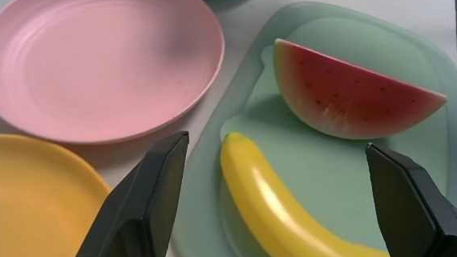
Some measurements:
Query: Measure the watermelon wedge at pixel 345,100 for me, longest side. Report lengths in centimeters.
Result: At its longest, the watermelon wedge at pixel 345,100 measures roughly 11.3 centimeters.
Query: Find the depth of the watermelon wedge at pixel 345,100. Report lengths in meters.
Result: Along the camera's viewing axis, the watermelon wedge at pixel 345,100 is 0.245 meters out.
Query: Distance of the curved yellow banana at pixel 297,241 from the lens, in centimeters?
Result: From the lens, the curved yellow banana at pixel 297,241 is about 19.4 centimeters away.
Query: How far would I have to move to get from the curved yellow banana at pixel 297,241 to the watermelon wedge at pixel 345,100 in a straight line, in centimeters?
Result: The watermelon wedge at pixel 345,100 lies at a distance from the curved yellow banana at pixel 297,241 of about 11.4 centimeters.
